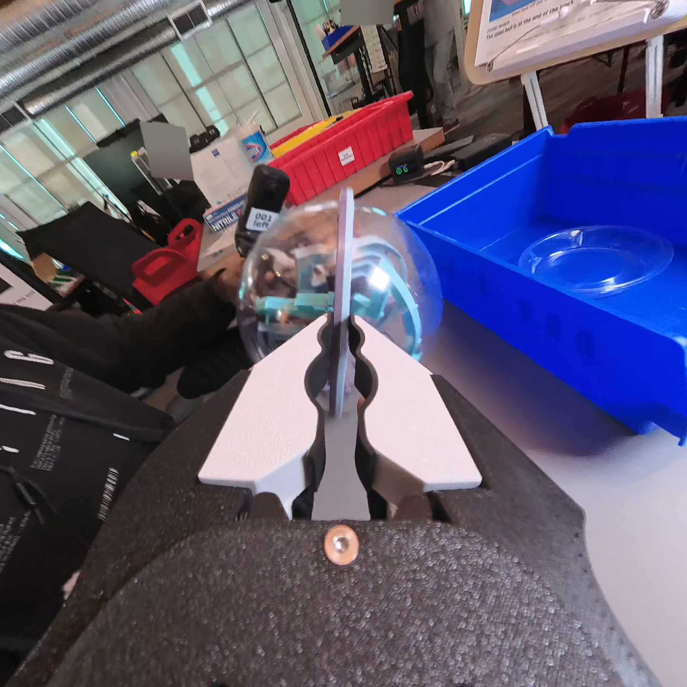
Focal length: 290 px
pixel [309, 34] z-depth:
188.0 inches
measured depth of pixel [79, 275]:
126.2 inches
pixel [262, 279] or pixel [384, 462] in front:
pixel [384, 462]
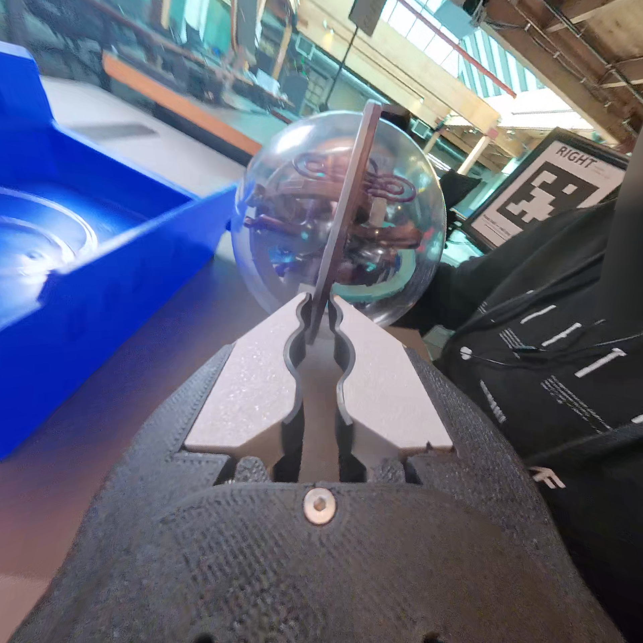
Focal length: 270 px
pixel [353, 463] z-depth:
8.0 inches
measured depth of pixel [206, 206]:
8.0 inches
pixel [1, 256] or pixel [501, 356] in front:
pixel [1, 256]
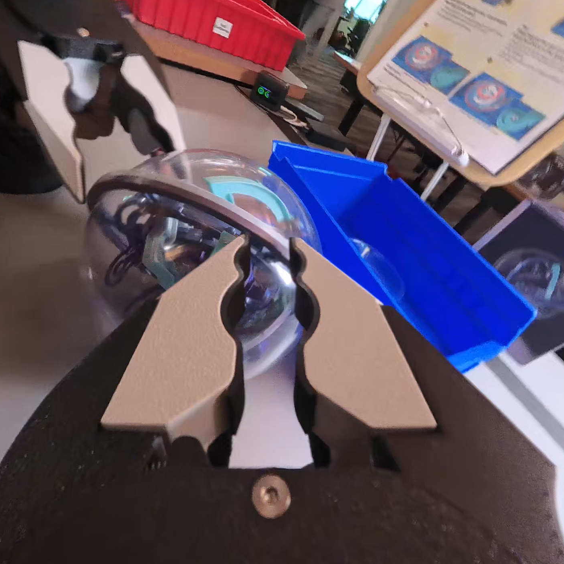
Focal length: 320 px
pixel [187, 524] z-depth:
1.9 inches
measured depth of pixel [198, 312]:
3.6 inches
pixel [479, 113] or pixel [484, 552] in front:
pixel [484, 552]
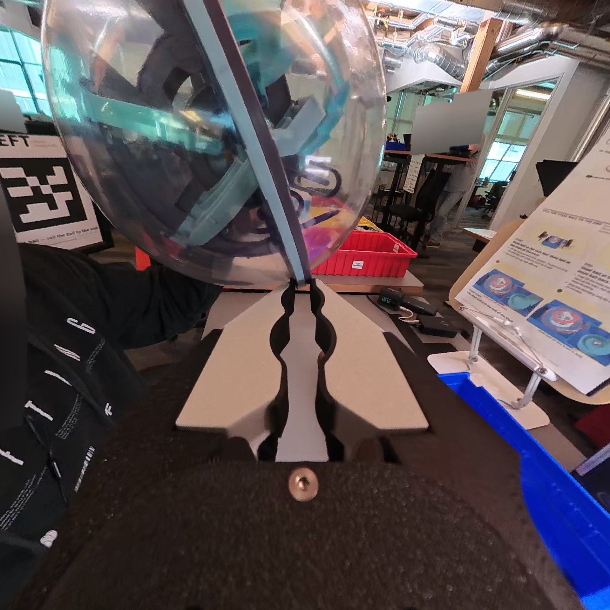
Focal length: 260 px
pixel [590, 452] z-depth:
53.9 inches
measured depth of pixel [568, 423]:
58.9 inches
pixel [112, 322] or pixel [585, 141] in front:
pixel [112, 322]
